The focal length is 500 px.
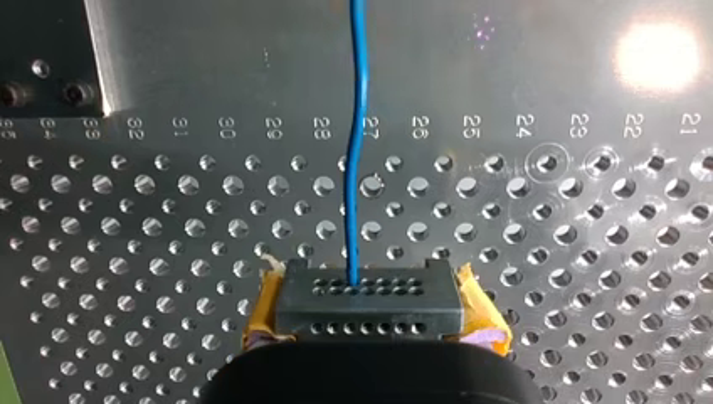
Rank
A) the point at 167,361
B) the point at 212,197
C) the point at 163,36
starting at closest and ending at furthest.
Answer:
the point at 163,36 < the point at 212,197 < the point at 167,361

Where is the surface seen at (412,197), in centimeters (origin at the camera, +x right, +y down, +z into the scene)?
(2.3, -0.8, 21.2)

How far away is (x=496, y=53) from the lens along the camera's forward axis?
0.619 feet

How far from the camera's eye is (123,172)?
0.222m

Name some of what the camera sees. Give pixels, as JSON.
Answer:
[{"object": "blue cable", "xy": [355, 143]}]

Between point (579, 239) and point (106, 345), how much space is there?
0.754 feet

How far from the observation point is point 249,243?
227 mm

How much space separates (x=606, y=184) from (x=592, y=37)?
56mm

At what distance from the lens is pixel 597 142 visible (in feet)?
0.642

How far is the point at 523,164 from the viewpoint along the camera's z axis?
202 mm

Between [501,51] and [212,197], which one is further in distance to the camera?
[212,197]

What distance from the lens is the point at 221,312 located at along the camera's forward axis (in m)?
0.242

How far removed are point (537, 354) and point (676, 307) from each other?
61 mm

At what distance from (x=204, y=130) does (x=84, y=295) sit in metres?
0.107

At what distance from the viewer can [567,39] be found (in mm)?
184

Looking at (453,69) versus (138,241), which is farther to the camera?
(138,241)

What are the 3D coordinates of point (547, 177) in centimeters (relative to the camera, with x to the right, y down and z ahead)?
(7.5, -1.5, 20.2)

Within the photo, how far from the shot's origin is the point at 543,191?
8.05 inches
